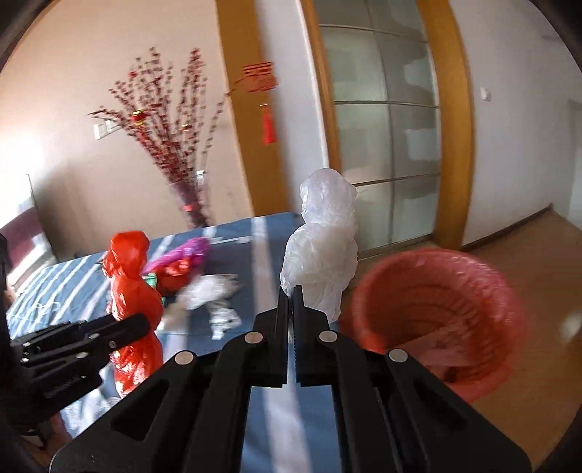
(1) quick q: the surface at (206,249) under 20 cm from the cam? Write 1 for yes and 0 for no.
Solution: 0
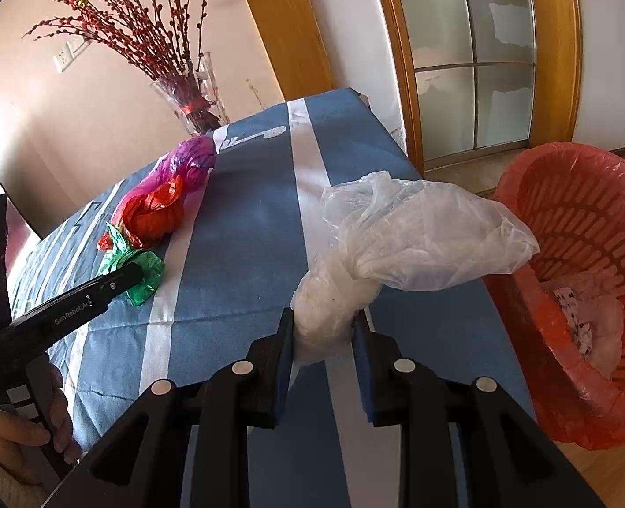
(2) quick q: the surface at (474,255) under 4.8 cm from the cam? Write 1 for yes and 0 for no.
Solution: 0
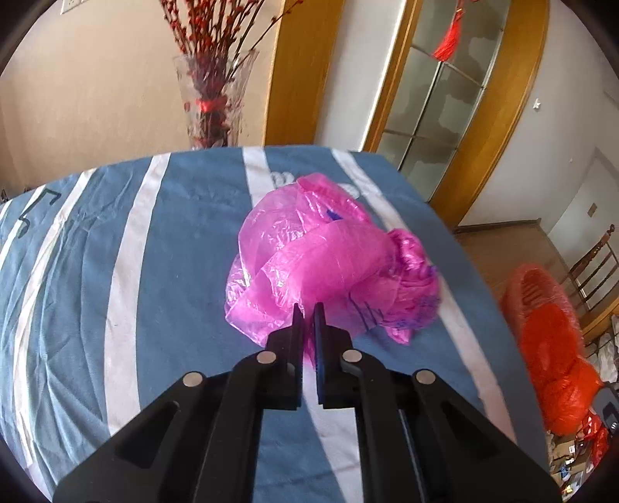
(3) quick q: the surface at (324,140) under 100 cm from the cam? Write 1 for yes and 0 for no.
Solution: 1
